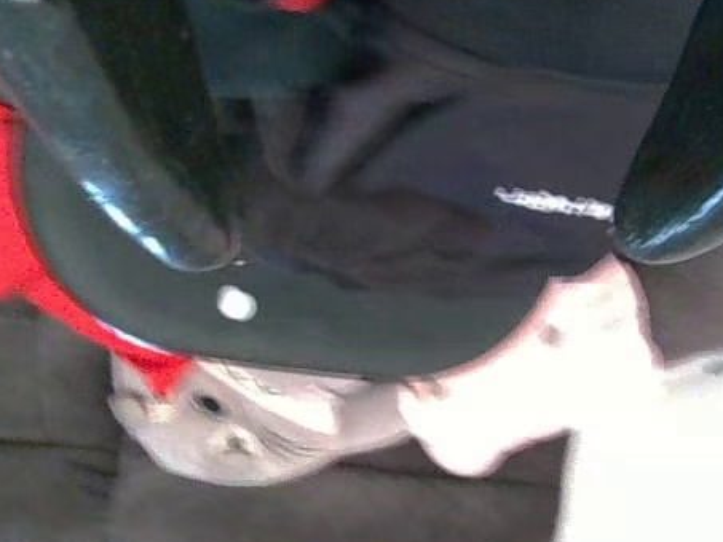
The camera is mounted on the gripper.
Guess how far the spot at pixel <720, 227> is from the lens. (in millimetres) Around 83 millimeters.
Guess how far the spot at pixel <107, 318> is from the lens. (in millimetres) Around 457 millimeters.
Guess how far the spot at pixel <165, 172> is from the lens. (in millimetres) Around 78 millimeters.
